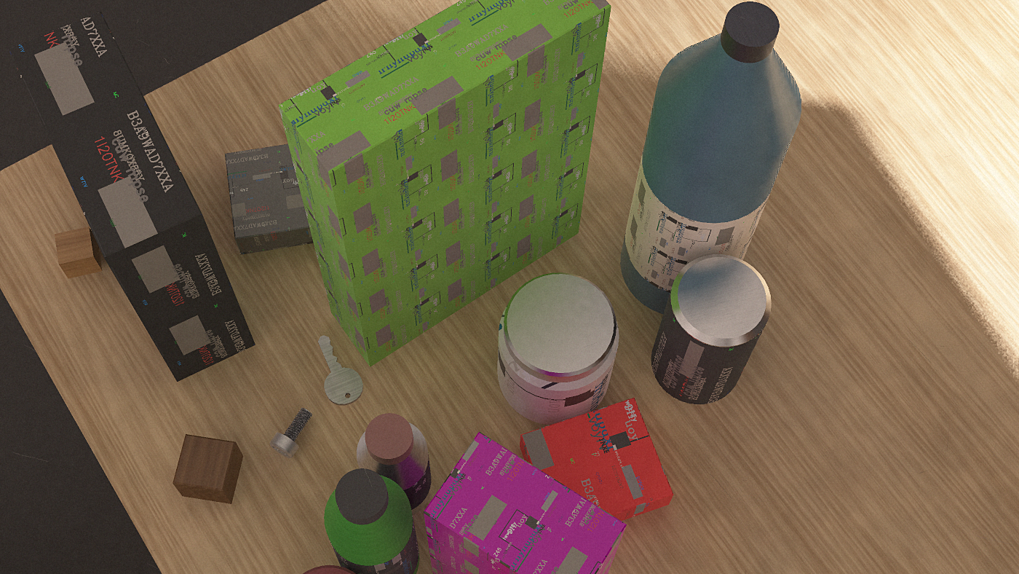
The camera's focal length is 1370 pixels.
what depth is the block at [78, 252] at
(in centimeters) 100.4 centimetres.
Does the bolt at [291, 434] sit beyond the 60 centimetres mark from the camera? Yes.
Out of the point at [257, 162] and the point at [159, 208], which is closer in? The point at [159, 208].
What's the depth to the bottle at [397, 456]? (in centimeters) 85.3 centimetres.
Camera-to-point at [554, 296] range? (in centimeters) 91.7 centimetres.
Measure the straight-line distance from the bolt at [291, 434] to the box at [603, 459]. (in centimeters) 21.9 centimetres.
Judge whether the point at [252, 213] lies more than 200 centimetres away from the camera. No.
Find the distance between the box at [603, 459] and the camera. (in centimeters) 94.4 centimetres.
